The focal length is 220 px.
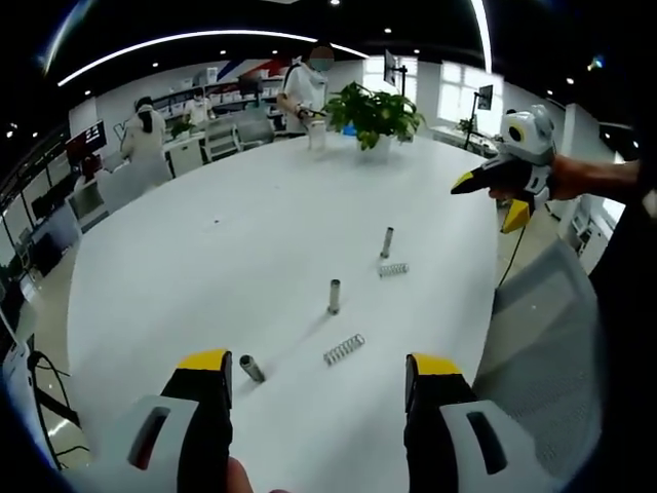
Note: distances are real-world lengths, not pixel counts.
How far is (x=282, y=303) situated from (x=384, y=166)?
69.7 centimetres

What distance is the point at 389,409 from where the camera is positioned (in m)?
0.187

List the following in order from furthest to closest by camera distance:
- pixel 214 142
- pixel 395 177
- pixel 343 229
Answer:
pixel 214 142 > pixel 395 177 > pixel 343 229

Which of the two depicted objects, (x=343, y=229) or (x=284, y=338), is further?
(x=343, y=229)

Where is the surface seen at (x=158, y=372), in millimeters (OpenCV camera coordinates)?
(-224, 159, 200)

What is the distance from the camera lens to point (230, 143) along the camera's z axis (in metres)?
2.487

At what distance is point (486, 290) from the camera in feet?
1.005

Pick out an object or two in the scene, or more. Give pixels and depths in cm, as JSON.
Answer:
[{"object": "spring", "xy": [345, 348], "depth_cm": 24.7}, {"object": "pins", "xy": [333, 296], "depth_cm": 26.5}]

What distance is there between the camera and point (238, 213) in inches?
19.78

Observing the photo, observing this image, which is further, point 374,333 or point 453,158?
point 453,158

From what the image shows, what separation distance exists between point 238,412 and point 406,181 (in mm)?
741

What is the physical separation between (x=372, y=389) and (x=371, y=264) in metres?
0.208

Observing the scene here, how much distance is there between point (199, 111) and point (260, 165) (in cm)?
362.8

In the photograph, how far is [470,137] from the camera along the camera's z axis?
2420 mm

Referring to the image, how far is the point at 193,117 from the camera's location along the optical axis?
2811mm

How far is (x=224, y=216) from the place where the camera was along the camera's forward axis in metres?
0.494

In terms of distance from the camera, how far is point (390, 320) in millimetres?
277

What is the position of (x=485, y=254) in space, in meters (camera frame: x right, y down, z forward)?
(0.355, -0.003, 0.381)
